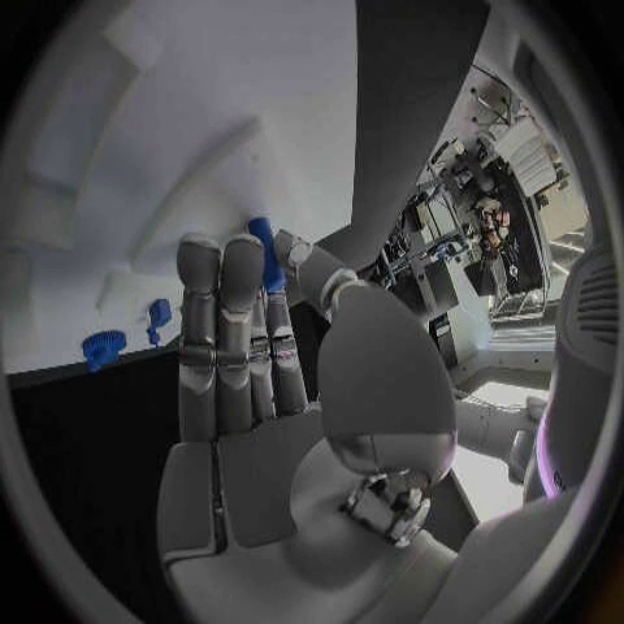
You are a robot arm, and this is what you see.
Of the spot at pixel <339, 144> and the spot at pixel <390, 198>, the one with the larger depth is the spot at pixel <390, 198>.
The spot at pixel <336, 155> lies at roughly 98 millimetres from the camera.
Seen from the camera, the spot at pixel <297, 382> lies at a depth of 112 millimetres.
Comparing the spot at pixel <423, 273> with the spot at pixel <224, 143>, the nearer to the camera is the spot at pixel <224, 143>.
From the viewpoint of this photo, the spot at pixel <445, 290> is 1007 millimetres away.
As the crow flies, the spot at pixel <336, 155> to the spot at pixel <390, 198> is 128 millimetres.
